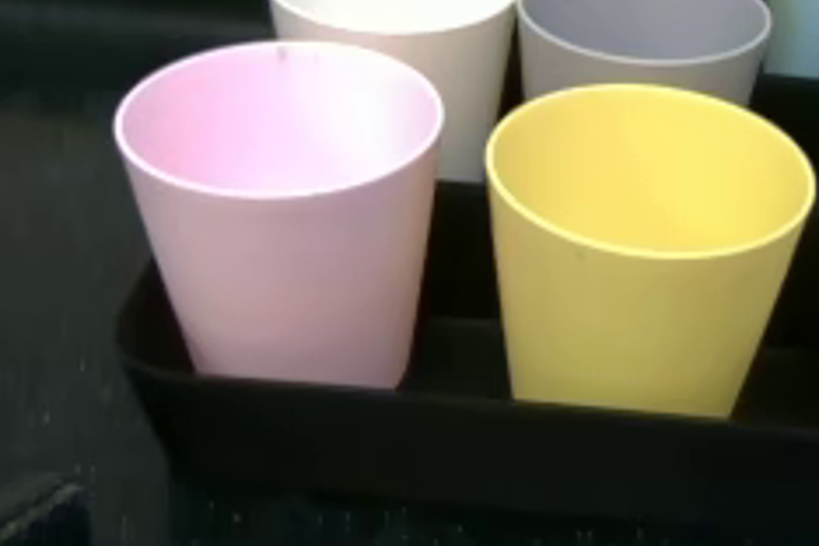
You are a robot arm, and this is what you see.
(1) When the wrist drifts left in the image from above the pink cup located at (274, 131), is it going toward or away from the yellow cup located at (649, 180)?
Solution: away from
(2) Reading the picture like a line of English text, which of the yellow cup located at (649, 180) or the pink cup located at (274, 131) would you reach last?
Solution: the yellow cup
